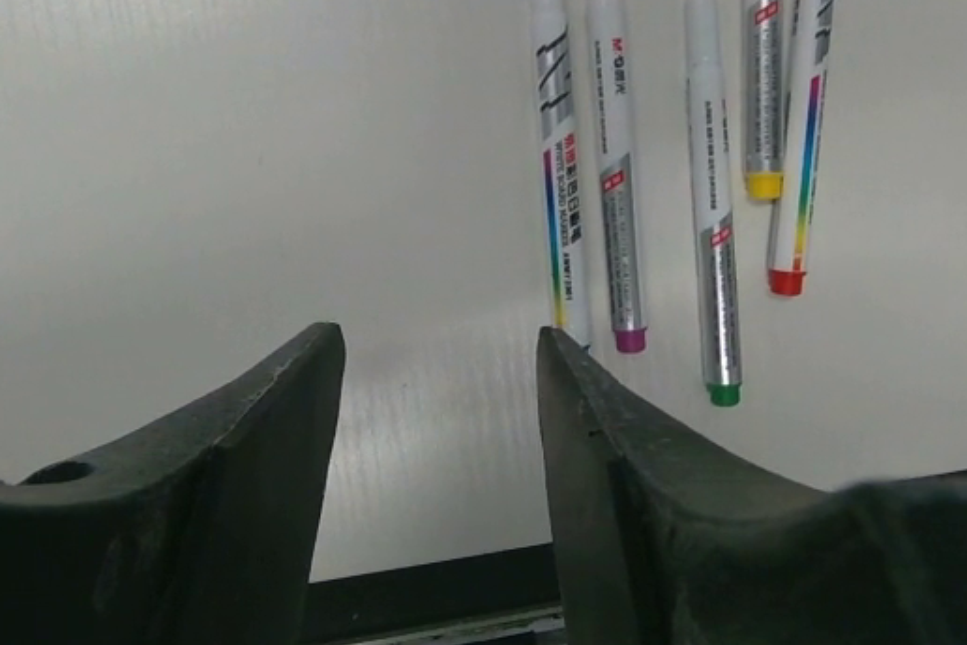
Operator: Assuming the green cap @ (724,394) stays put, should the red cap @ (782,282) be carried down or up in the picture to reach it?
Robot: Down
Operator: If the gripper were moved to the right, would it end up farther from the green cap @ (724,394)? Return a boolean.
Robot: False
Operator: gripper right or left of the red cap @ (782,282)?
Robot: Left
